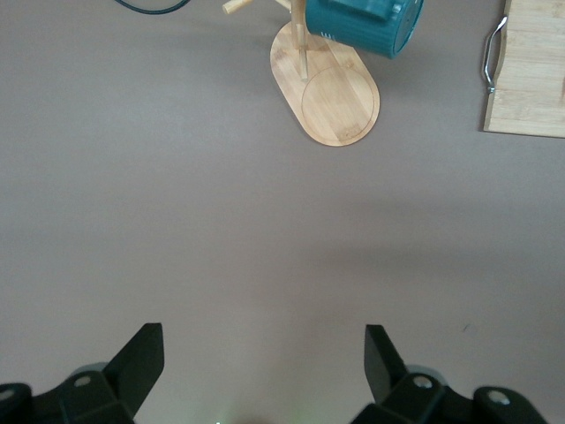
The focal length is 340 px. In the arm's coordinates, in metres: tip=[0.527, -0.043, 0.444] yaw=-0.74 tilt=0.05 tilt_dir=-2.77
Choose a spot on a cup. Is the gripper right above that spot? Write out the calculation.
Cup: at (366, 25)
Where the gripper would land: (285, 217)
Error right in the image: about 0.087 m
Error up in the image: about 0.219 m
Image right, in the arm's axes = (cos(yaw), sin(yaw)) = (cos(-0.74), sin(-0.74)) = (0.738, -0.674)
Image up, in the arm's axes = (-sin(yaw), cos(yaw)) = (0.674, 0.738)
Move = error right * image right + error up * image up = 0.087 * (0.738, -0.674) + 0.219 * (0.674, 0.738) = (0.212, 0.103) m
Target = tip + move = (0.527, -0.043) + (0.212, 0.103) = (0.739, 0.060) m
Length of the move = sqrt(0.212^2 + 0.103^2) = 0.236 m
Lined up (within 0.02 m)? 0.236 >= 0.02, so no
